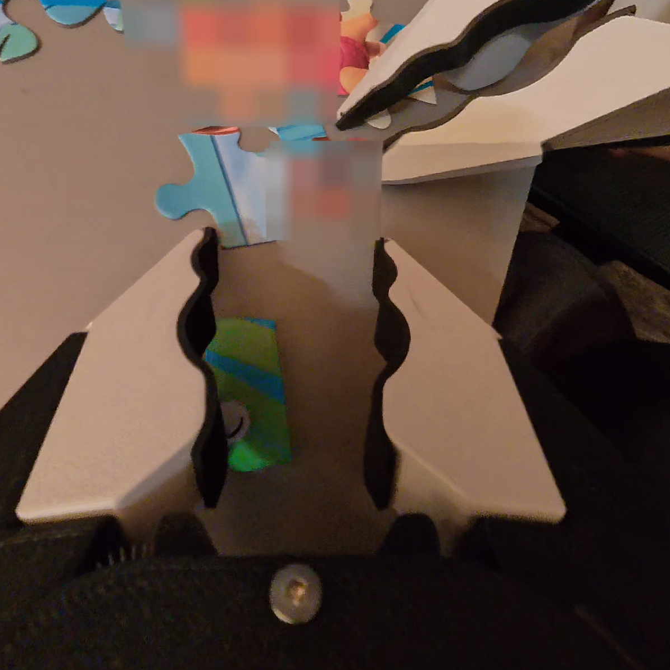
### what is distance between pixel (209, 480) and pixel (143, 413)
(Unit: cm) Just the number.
1.6

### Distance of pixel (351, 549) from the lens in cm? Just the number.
15.1

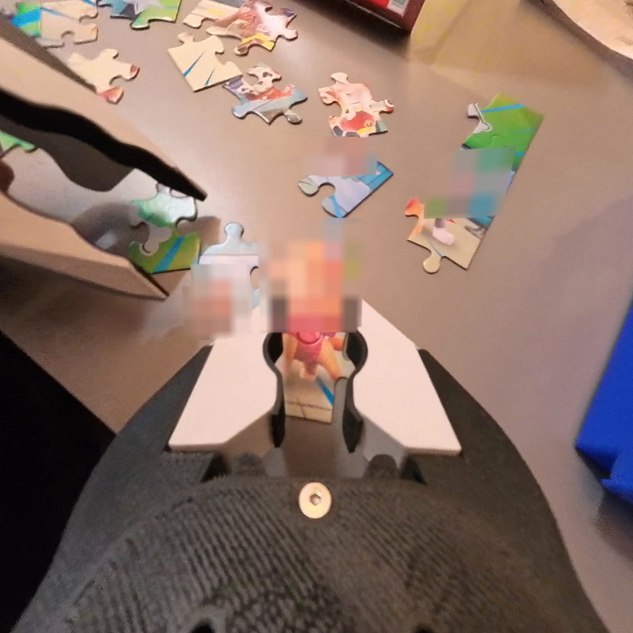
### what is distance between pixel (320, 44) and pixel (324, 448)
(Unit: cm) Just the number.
33.7

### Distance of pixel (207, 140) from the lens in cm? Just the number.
20.6

